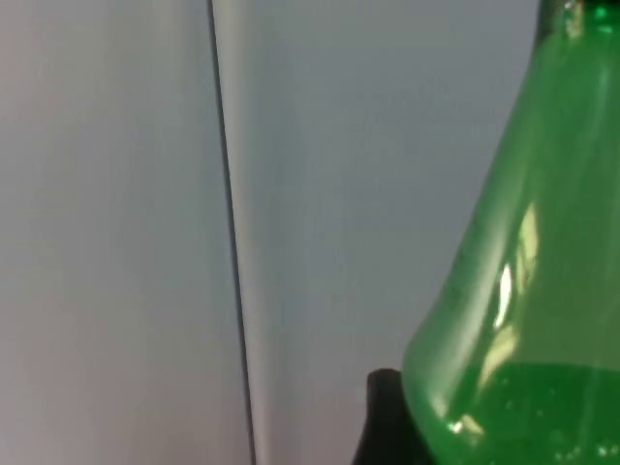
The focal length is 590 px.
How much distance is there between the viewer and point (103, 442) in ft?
1.16

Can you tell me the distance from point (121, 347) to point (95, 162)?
104 mm

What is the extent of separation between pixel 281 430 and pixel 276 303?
70 mm

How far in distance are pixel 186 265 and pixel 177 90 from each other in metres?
0.09

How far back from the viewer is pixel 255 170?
0.931 feet

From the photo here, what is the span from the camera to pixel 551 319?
249mm

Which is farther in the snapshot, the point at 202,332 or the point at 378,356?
the point at 202,332

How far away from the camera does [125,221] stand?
0.32 metres

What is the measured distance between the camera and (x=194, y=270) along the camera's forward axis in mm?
308

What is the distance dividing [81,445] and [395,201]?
0.24 m

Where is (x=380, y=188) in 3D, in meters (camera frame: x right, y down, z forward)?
(0.032, -0.027, 0.265)

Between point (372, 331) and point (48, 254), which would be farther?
point (48, 254)

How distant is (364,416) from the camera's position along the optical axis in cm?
29.3

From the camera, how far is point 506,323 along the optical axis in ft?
0.82

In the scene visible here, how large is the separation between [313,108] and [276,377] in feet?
0.45

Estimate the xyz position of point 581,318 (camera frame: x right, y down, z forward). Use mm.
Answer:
(113, 29, 247)

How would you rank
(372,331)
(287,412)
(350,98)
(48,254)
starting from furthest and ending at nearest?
(48,254), (287,412), (372,331), (350,98)

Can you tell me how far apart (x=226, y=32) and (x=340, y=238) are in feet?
0.36

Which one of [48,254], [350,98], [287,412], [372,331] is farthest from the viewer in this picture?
[48,254]

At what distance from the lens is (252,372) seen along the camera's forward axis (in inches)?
12.19

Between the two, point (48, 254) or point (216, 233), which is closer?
point (216, 233)

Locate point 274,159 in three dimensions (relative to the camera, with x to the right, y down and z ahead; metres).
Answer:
(-0.016, -0.043, 0.279)

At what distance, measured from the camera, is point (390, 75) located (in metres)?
0.25
